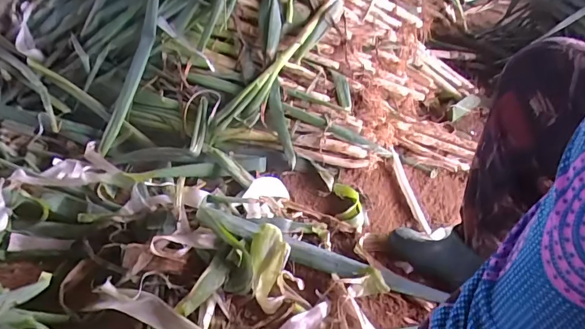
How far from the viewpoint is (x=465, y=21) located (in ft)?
5.736

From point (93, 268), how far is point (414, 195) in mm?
710

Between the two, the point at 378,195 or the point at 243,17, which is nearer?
the point at 378,195

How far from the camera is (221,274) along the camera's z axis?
2.430 ft

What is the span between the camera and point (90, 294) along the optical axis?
72.5 centimetres

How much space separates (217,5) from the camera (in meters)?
1.086

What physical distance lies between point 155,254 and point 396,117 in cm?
74.0

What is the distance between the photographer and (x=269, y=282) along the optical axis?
0.801 metres

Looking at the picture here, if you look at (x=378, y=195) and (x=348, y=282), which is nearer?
(x=348, y=282)

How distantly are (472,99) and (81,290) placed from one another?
1160mm

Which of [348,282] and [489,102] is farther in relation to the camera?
[489,102]

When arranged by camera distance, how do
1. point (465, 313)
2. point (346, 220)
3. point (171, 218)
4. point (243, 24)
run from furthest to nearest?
point (243, 24), point (346, 220), point (171, 218), point (465, 313)

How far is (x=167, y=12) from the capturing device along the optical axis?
3.539ft

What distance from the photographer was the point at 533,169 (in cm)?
54.3

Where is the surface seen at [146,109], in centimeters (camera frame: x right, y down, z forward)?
(-36.6, -13.7, 107.8)

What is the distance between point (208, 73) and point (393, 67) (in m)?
0.532

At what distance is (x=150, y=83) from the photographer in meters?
1.096

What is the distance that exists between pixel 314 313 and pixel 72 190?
555 millimetres

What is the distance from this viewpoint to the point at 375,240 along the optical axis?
893 mm

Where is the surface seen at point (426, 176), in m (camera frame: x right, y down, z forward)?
(0.340, 0.031, 1.093)

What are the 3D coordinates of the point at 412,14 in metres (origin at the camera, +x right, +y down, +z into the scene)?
(0.348, -0.438, 1.254)

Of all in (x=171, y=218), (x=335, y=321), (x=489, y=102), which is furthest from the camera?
(x=489, y=102)

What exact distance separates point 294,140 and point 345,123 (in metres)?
0.135
